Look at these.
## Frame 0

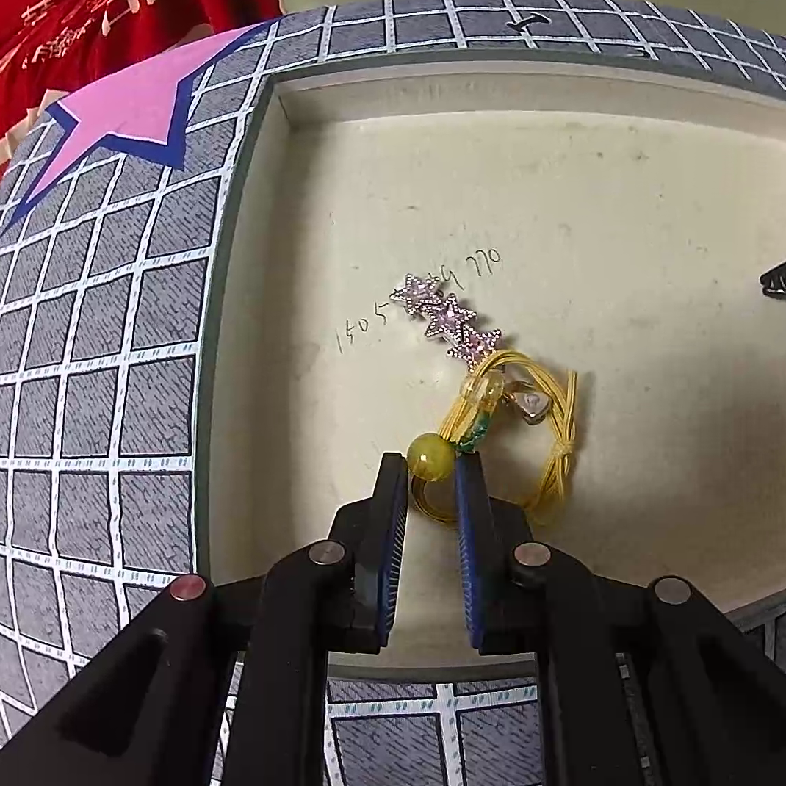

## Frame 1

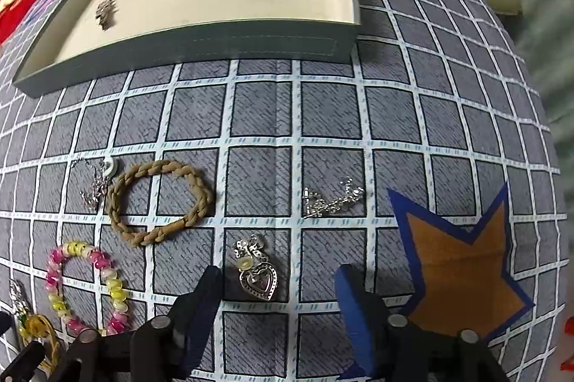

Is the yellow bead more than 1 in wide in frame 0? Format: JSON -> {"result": false}
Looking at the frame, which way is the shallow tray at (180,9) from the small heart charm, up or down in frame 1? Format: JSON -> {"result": "up"}
